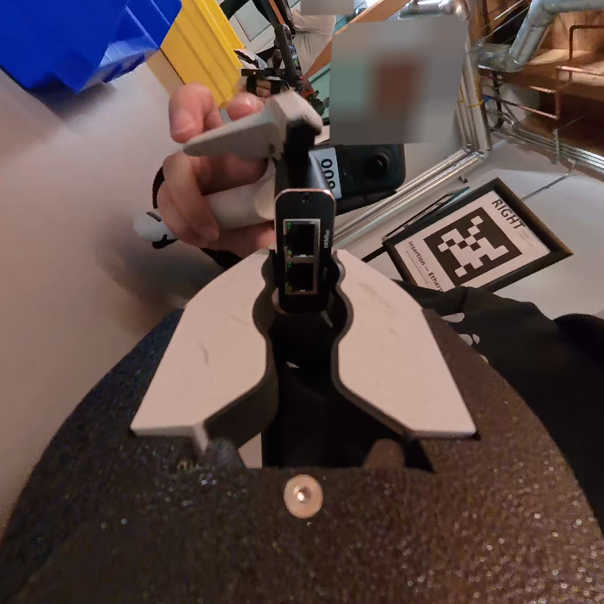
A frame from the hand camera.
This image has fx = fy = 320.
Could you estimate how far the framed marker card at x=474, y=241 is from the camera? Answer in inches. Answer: The distance between the lens and the framed marker card at x=474, y=241 is 28.5 inches.
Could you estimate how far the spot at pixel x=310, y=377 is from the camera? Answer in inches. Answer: The distance between the lens and the spot at pixel x=310, y=377 is 15.1 inches.
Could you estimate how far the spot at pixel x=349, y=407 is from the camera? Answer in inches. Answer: The distance between the lens and the spot at pixel x=349, y=407 is 2.8 inches.
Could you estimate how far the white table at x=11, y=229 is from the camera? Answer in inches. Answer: The distance between the lens and the white table at x=11, y=229 is 6.3 inches.
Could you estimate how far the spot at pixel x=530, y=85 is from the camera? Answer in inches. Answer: The distance between the lens and the spot at pixel x=530, y=85 is 113.6 inches.
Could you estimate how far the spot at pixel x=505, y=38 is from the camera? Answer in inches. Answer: The distance between the lens and the spot at pixel x=505, y=38 is 119.9 inches.
